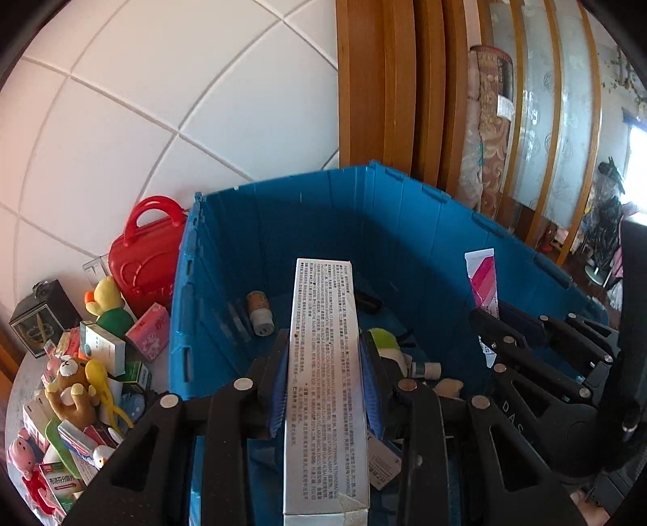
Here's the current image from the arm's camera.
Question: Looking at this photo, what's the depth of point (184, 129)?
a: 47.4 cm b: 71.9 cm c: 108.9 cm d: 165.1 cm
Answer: a: 47.4 cm

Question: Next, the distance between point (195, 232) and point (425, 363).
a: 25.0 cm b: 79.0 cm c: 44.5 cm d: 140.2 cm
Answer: c: 44.5 cm

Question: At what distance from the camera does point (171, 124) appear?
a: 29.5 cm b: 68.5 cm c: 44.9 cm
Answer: c: 44.9 cm

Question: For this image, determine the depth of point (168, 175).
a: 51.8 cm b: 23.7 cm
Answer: a: 51.8 cm

